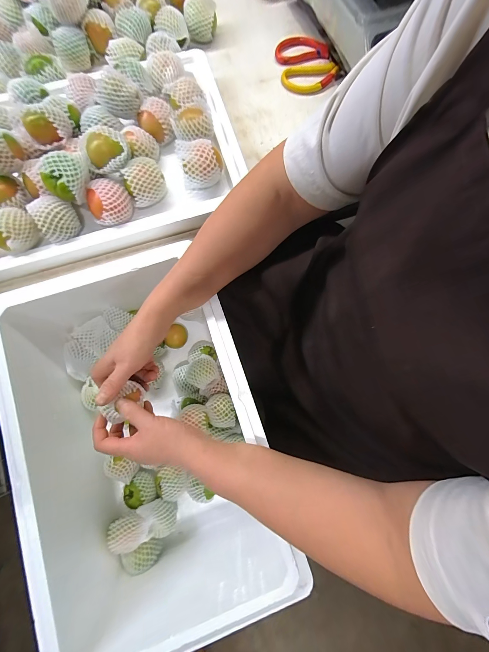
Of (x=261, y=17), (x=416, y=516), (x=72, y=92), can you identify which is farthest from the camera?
(x=261, y=17)

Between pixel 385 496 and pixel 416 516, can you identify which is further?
pixel 385 496

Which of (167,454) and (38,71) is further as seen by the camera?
(38,71)

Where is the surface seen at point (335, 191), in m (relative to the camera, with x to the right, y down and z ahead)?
(0.095, -0.142, 0.279)

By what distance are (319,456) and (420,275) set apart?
0.423 m

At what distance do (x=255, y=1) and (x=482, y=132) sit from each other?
0.665 m

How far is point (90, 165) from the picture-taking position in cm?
38.4

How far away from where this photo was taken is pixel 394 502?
0.264 meters

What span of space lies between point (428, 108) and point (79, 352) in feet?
1.804

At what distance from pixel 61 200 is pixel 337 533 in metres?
0.533

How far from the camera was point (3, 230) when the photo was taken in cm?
35.6

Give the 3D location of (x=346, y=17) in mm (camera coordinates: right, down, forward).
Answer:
(157, -476, 405)

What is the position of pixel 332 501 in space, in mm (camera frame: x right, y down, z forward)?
(91, 181, 278)

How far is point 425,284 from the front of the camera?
0.179 metres

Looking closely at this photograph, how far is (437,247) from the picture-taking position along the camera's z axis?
0.565 ft

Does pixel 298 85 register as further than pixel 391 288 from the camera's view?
Yes

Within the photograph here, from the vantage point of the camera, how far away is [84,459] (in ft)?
1.760

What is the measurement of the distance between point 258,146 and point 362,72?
27.7 centimetres

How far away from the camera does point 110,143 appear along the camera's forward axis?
1.174 feet

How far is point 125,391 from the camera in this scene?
36.0 centimetres

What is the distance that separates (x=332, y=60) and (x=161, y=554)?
0.959m

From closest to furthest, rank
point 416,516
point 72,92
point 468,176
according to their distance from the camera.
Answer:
point 468,176, point 416,516, point 72,92

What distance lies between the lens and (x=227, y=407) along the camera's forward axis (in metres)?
0.463
